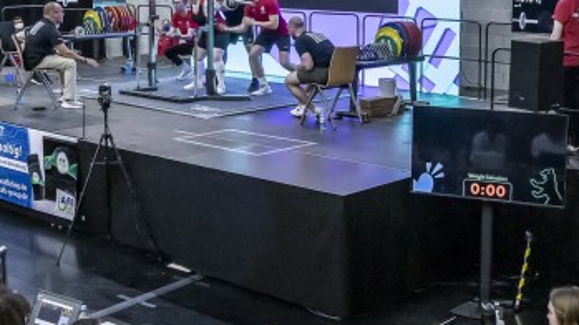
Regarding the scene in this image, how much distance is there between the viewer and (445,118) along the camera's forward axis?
721 cm

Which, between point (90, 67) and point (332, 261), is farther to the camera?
point (90, 67)

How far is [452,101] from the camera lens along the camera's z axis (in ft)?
44.7

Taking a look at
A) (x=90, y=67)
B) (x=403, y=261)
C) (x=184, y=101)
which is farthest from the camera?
(x=90, y=67)

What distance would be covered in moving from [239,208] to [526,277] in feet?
7.87

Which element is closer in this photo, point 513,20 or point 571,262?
point 571,262

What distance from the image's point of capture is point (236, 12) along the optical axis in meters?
13.8

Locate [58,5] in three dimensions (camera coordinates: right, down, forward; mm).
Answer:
(-2747, -1878, 13380)

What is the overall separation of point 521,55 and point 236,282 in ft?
9.44

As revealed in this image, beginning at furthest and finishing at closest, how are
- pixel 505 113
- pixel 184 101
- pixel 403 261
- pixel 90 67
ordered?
1. pixel 90 67
2. pixel 184 101
3. pixel 403 261
4. pixel 505 113

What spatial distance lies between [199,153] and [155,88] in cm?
465

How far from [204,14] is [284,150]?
4.66 m

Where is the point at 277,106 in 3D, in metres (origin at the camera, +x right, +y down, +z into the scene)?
(-0.13, -0.65, 12.86)

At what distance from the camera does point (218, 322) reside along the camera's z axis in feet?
25.9

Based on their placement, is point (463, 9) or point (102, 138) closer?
point (102, 138)

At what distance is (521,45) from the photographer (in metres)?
8.43

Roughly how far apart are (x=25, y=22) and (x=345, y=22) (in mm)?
7141

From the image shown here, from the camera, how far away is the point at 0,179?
11197 mm

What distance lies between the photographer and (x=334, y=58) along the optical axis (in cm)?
1144

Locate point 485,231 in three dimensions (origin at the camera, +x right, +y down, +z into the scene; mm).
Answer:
(1368, 481, 7483)

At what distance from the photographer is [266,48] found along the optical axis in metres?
13.7

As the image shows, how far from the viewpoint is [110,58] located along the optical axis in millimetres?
19542

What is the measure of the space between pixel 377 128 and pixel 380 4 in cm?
462
